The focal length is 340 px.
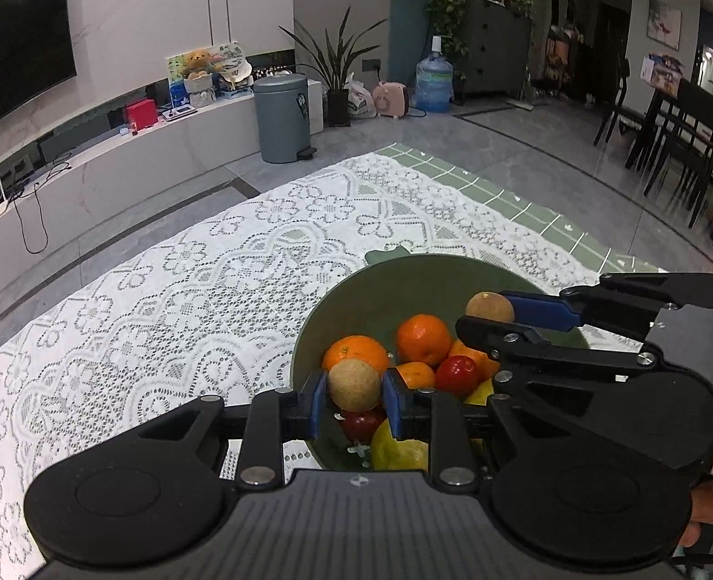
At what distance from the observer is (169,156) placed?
1303mm

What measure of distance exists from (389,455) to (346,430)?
40mm

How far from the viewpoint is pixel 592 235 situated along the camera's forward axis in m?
1.19

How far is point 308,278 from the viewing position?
0.36m

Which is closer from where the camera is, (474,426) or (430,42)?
(474,426)

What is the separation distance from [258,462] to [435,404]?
0.06m

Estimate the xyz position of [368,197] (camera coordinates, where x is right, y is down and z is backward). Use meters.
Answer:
(0.017, -0.133, -0.477)

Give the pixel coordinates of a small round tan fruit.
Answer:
(355, 386)

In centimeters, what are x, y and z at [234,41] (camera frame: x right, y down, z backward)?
(-64.5, -132.1, -135.8)

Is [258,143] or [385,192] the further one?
[258,143]

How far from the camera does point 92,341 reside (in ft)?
0.95

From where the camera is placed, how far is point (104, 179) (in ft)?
3.69

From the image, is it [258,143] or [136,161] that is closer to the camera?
[136,161]

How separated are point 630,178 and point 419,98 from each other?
1.68 metres

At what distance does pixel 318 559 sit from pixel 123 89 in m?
1.86

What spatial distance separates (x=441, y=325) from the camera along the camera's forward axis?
0.847 ft

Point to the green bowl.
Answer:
[357, 302]

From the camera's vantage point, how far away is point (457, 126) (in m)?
1.98

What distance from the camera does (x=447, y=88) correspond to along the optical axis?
6.764 ft
